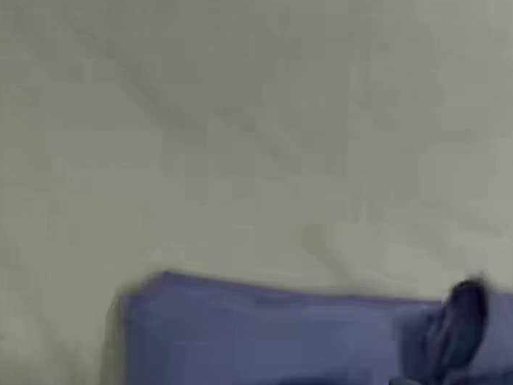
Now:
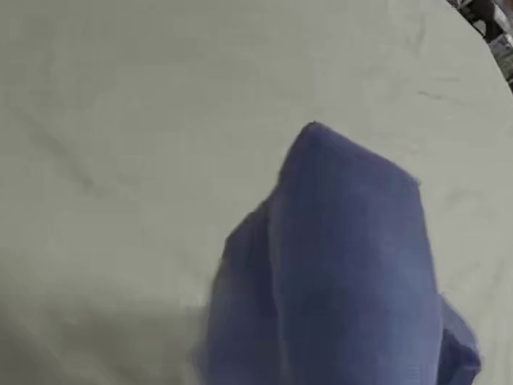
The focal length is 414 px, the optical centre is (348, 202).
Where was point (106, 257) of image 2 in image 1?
[228, 255]
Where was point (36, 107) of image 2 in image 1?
[123, 6]
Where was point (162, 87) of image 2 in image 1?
[312, 7]
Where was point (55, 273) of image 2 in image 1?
[134, 279]
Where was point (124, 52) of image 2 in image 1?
out of view
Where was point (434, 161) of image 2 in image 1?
out of view
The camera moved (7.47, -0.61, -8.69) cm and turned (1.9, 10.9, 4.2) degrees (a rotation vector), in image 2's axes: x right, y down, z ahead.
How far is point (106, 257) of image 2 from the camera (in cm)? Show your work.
Same point in image 1: (228, 255)
Lens distortion: too large to triangulate
Estimated depth ≈ 20.7 cm
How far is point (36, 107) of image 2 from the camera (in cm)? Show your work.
Same point in image 1: (123, 6)
Lens distortion: too large to triangulate
Estimated depth ≈ 20.4 cm
